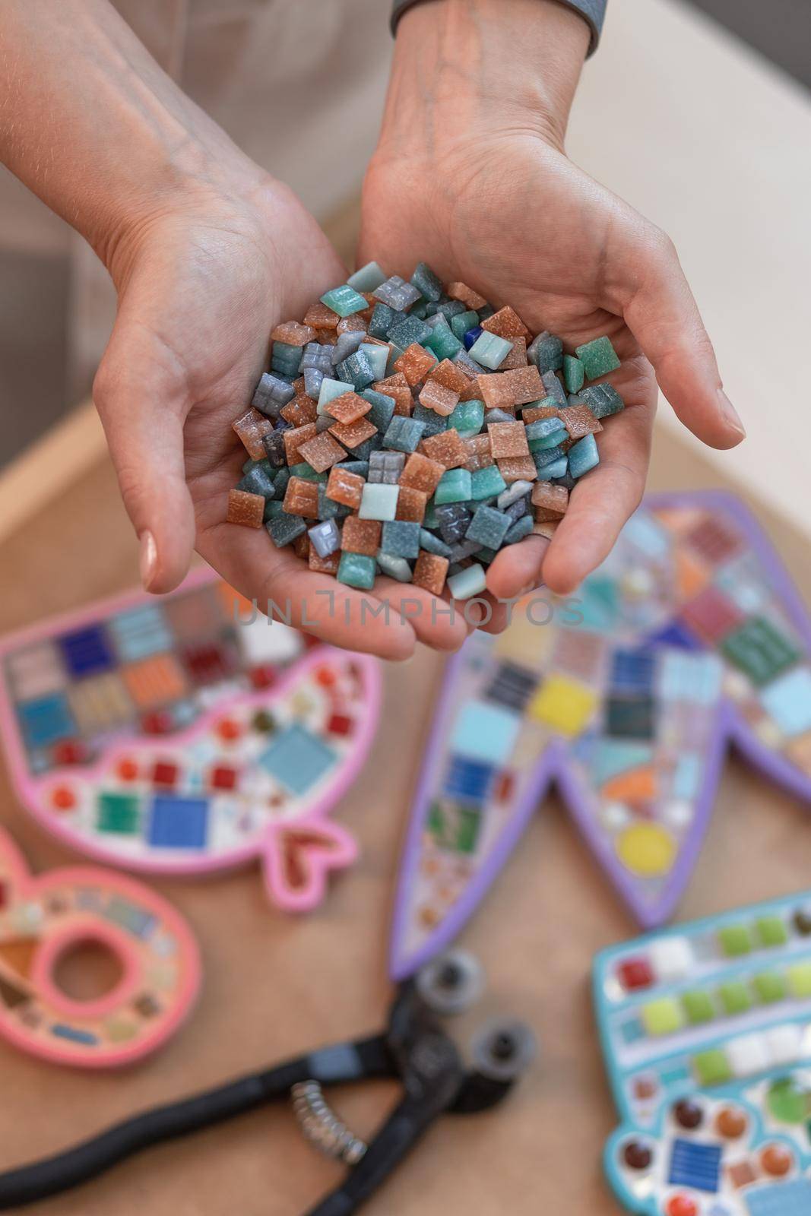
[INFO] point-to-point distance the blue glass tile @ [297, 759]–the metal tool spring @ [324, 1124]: 127 mm
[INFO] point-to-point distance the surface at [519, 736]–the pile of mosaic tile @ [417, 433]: 147 mm
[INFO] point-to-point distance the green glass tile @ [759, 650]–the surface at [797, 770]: 47 mm
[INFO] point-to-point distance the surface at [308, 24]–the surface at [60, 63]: 120 mm
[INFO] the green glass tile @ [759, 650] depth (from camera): 666 mm
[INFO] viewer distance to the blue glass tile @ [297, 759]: 644 mm
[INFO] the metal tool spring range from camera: 584 mm
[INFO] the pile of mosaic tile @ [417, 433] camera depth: 545 mm
